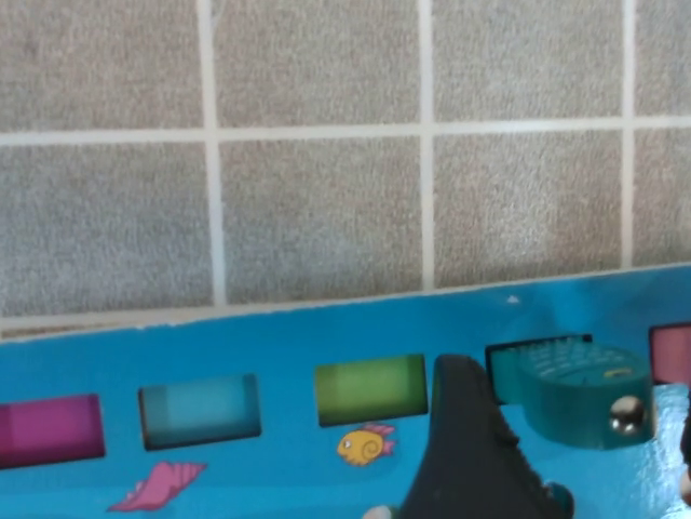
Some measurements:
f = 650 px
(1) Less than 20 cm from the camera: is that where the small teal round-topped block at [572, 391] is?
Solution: yep
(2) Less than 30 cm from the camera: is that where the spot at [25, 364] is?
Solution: yep
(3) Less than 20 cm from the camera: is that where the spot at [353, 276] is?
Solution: yep
